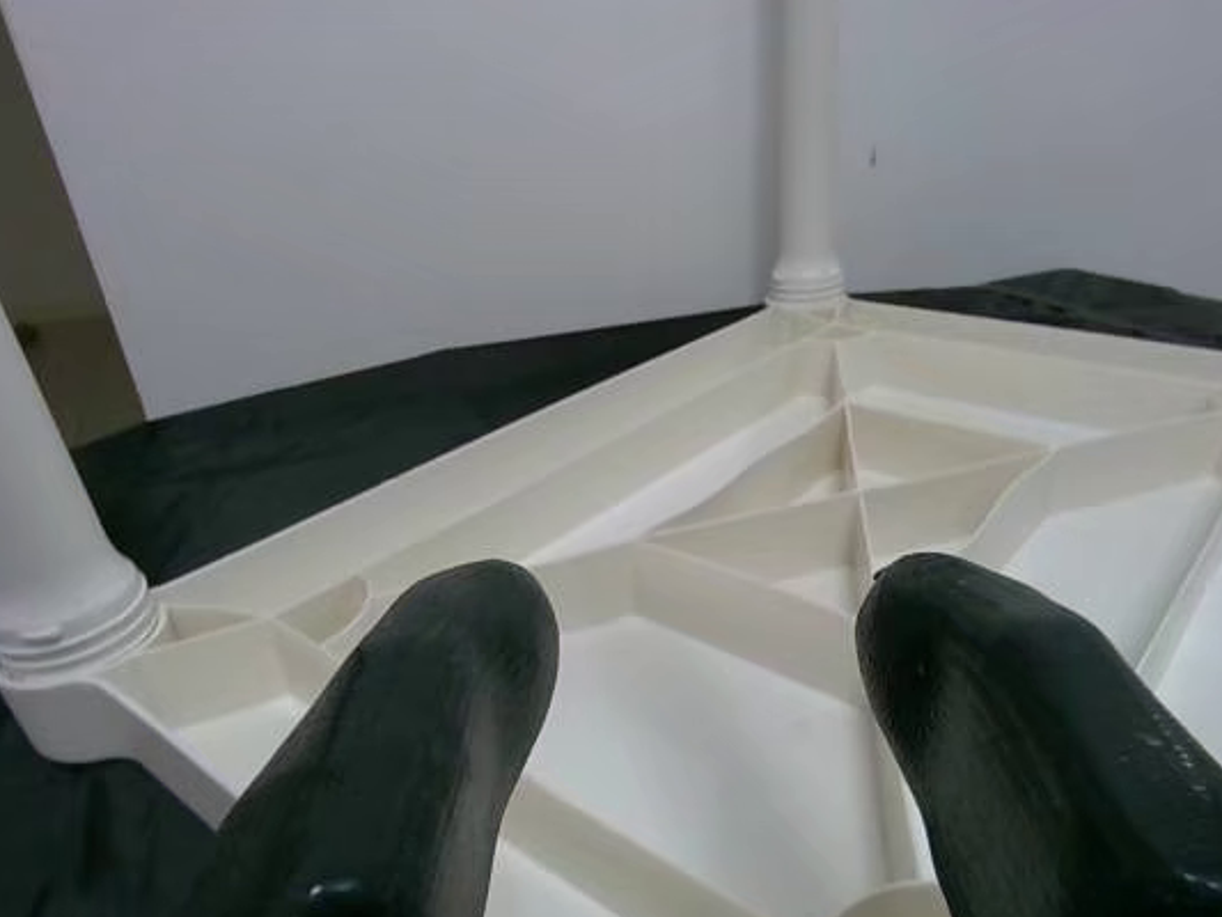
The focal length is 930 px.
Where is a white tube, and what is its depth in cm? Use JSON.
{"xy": [810, 273], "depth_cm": 57.7}
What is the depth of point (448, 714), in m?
0.069
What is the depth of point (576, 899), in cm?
19.8
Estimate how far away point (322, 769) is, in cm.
6.3
